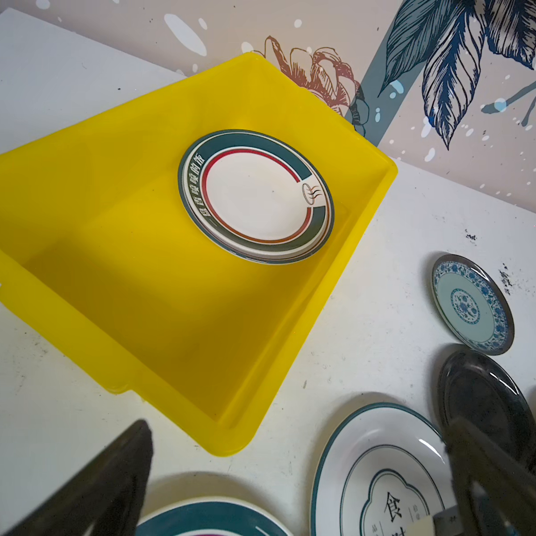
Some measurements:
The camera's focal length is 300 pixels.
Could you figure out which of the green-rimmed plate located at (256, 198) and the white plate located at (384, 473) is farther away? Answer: green-rimmed plate
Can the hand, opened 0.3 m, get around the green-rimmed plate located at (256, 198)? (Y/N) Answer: Y
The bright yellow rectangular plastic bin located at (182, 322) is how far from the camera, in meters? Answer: 0.291
